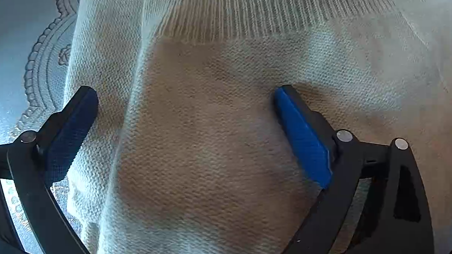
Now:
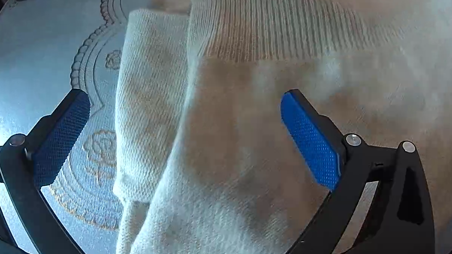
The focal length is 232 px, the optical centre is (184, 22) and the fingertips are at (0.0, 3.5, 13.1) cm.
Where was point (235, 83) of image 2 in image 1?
[197, 69]
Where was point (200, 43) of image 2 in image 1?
[154, 22]
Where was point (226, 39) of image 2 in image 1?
[184, 15]
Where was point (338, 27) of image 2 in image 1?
out of view
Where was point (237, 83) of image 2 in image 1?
[199, 69]
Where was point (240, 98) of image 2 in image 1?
[204, 87]
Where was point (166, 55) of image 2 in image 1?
[118, 43]
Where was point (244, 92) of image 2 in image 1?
[208, 79]
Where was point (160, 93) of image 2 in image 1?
[112, 89]
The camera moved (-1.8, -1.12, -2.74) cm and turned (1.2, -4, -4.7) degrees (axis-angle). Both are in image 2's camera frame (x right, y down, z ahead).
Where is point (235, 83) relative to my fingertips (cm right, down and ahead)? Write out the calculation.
Match in image 1: (197, 69)
Lens distortion: too large to triangulate
Estimated depth ≈ 15.0 cm
Right of the camera ≈ 3.5 cm
Down from the camera ≈ 4.1 cm
From the fingertips = (right, down, depth) − fingertips = (3.5, 4.1, 15.0) − (0.0, 3.5, 13.1) = (3.5, 0.6, 1.9) cm
Between the fingers? no
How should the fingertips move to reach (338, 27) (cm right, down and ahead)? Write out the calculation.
Match in image 1: out of view, so can't triangulate
Estimated depth ≈ 16.6 cm
Right of the camera ≈ 13.2 cm
Down from the camera ≈ 0.4 cm
From the fingertips = (right, down, depth) − fingertips = (13.2, 0.4, 16.6) − (0.0, 3.5, 13.1) = (13.2, -3.1, 3.5) cm
Between the fingers? no
